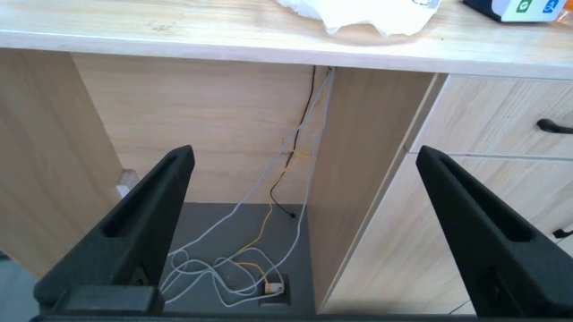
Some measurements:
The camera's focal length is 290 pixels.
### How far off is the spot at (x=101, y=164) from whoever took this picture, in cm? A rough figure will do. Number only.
96

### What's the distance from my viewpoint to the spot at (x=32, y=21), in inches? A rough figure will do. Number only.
13

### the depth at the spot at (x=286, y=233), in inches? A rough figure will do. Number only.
47

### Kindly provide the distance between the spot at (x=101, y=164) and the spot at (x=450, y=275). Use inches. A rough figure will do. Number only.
43

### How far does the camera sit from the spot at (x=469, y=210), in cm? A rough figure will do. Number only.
10

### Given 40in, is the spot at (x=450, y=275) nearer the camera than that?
Yes.

